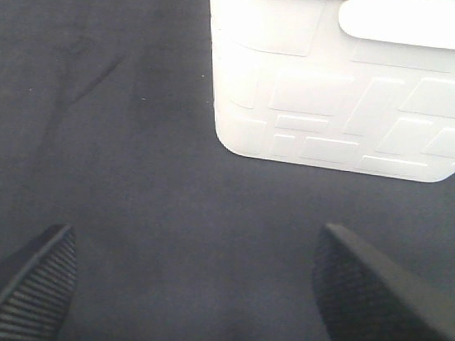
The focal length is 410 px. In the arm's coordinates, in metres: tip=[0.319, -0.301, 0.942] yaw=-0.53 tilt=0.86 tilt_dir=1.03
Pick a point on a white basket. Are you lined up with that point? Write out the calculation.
White basket: pixel (319, 96)
Spot straight below the gripper: (182, 324)
Error right in the image ≈ 0.087 m
Error up in the image ≈ 0.131 m
Image right, in the arm's axes = (cos(yaw), sin(yaw)) = (cos(-0.53), sin(-0.53)) = (0.863, -0.506)
Image up, in the arm's axes = (-sin(yaw), cos(yaw)) = (0.506, 0.863)
Move = error right × image right + error up × image up = 0.087 × (0.863, -0.506) + 0.131 × (0.506, 0.863) = (0.141, 0.069) m
Goal = tip + move = (0.319, -0.301) + (0.141, 0.069) = (0.460, -0.232) m
Distance to move = √(0.141² + 0.069²) = 0.157 m
Lined up (within 0.02 m)? 0.157 ≥ 0.02, so no
